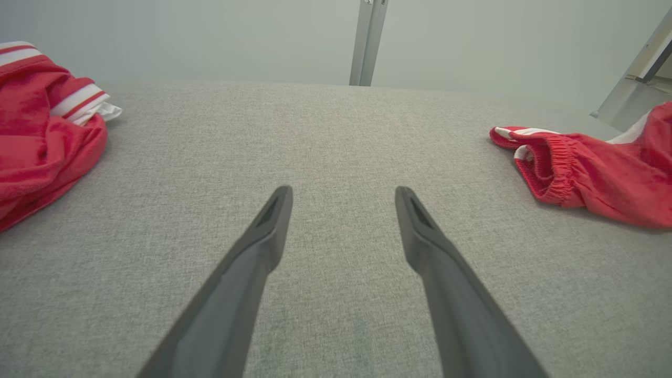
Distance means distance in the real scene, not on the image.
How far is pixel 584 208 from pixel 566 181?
51 millimetres

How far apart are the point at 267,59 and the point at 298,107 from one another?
417mm

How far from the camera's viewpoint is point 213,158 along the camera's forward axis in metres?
0.227

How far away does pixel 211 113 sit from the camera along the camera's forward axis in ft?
0.939

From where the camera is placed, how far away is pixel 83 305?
133 mm

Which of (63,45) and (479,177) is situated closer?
(479,177)

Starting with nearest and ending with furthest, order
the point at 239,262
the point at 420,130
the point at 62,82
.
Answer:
the point at 239,262 → the point at 62,82 → the point at 420,130

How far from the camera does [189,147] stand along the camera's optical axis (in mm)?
235

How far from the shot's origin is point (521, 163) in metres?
0.275

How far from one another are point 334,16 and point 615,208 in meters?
0.650

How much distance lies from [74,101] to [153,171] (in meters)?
0.097

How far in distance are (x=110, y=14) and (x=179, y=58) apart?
0.145 meters

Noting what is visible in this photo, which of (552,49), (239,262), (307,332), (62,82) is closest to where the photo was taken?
(239,262)

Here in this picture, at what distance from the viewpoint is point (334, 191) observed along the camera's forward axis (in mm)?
218

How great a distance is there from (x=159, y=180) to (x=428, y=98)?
1.234ft

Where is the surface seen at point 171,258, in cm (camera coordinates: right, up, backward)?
(-10.3, -4.9, -15.9)

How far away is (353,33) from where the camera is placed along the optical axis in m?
0.668

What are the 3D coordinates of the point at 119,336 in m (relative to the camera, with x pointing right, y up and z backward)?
(-0.113, -0.081, -0.127)

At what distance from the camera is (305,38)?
0.646 metres

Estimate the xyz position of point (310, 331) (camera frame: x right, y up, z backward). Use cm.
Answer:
(-1.4, -8.5, -14.4)

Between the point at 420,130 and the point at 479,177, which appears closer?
the point at 479,177

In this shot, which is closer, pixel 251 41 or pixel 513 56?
pixel 251 41

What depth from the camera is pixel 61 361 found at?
11.5 centimetres
